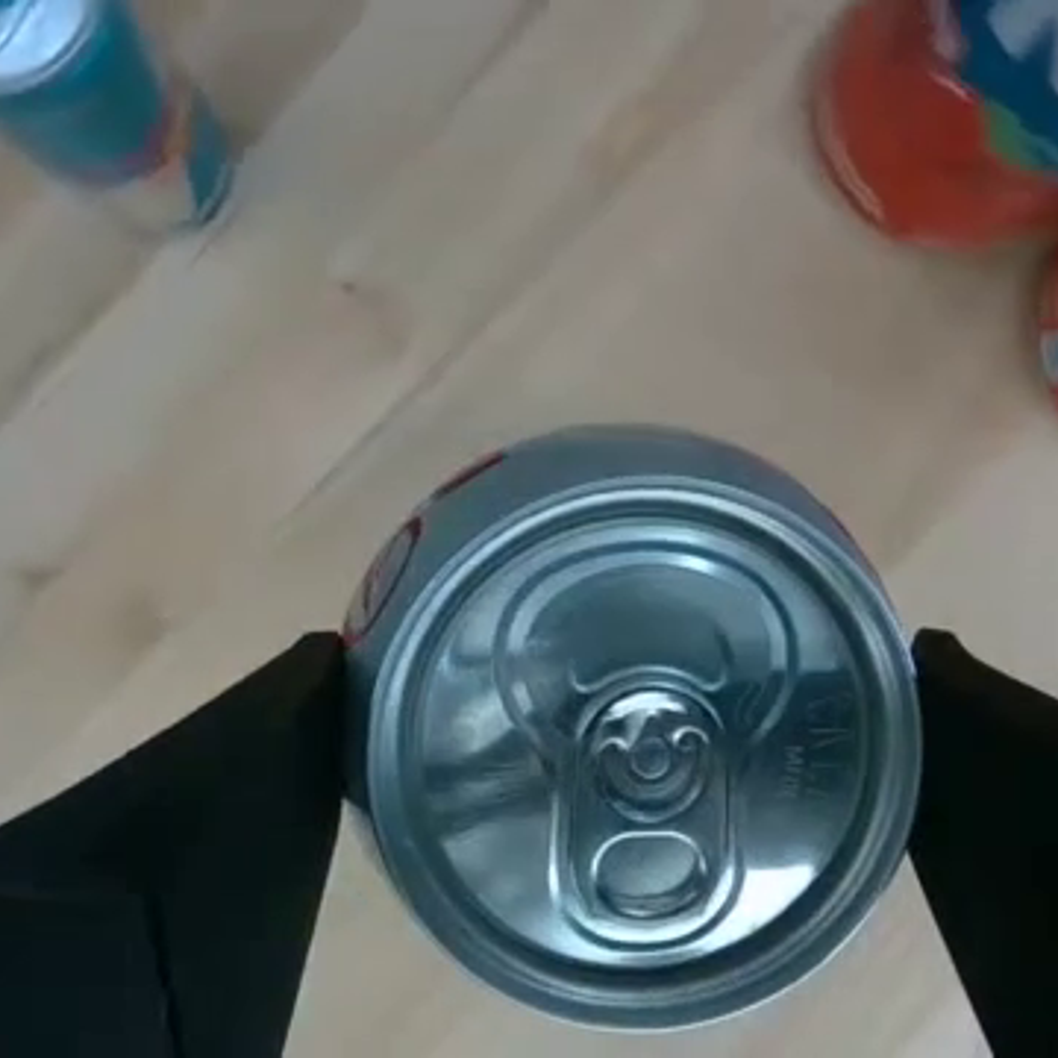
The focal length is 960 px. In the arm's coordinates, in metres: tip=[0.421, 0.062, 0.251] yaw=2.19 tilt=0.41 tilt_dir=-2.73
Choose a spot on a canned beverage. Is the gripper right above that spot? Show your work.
Canned beverage: at (621, 880)
Where the gripper would land: (641, 686)
Error right in the image ~ -0.005 m
Error up in the image ~ -0.017 m
Image right, in the arm's axes = (cos(yaw), sin(yaw)) = (cos(2.19), sin(2.19)) = (-0.580, 0.814)
Image up, in the arm's axes = (-sin(yaw), cos(yaw)) = (-0.814, -0.580)
Move = error right * image right + error up * image up = -0.005 * (-0.580, 0.814) + (-0.017) * (-0.814, -0.580) = (0.017, 0.006) m
New position = tip + move = (0.421, 0.062) + (0.017, 0.006) = (0.438, 0.068) m
Distance to move = sqrt(0.017**2 + 0.006**2) = 0.018 m
Lined up (within 0.02 m)? 0.018 < 0.02, so yes
